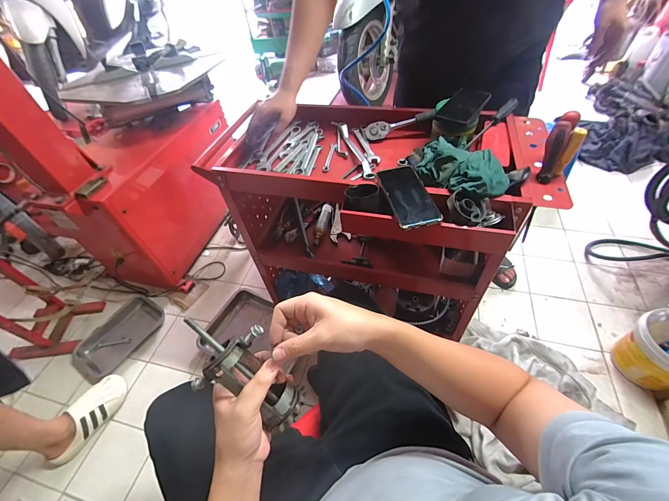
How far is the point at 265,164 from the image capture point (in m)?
0.753

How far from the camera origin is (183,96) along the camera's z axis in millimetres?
1182

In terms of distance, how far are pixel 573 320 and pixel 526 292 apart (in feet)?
0.548

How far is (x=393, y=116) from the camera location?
790mm

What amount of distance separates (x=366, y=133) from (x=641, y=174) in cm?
133.7

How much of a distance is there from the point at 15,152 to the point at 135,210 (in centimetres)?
55.7

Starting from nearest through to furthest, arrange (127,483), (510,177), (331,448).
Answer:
(331,448), (510,177), (127,483)

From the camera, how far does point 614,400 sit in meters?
0.868

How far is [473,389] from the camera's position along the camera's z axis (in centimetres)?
35.4

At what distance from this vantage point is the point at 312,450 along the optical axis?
0.475 metres

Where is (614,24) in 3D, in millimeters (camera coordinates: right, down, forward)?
(557, -449, 590)

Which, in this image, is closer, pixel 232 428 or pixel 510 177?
pixel 232 428

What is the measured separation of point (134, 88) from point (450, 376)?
4.350ft

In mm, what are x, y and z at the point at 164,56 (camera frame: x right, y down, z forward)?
(-657, -753, 1148)

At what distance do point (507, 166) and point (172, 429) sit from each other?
79.4 cm

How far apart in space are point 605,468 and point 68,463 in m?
1.306

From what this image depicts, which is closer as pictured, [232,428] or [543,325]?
[232,428]

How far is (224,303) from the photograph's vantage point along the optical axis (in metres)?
1.230

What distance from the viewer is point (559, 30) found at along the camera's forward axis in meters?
1.699

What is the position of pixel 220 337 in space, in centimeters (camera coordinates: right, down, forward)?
(-45.1, 34.6, 117.5)

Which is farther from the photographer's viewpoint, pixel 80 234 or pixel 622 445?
pixel 80 234

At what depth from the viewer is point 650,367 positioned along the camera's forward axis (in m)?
0.833

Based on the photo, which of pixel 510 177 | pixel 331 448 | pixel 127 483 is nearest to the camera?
pixel 331 448
